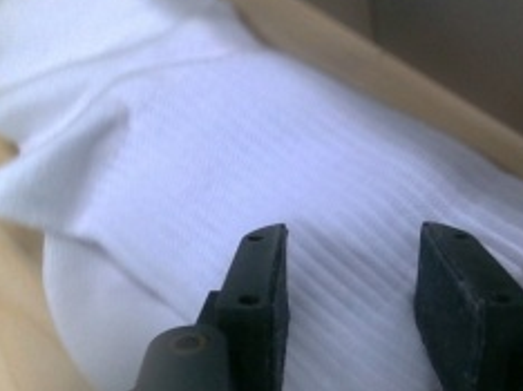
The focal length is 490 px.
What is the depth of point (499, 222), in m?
0.10
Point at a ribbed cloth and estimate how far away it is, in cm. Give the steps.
Pixel: (195, 141)
Edges: (84, 370), (282, 56)
Span in the image = √((282 - 84)² + (370 - 56)²) = 371 px
True span ≈ 9.1 cm
Depth = focal length × true span / span in the image = 490 × 9.1 / 371 = 12.0 cm
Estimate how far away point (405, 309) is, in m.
0.10
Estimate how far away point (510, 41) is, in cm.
10.2
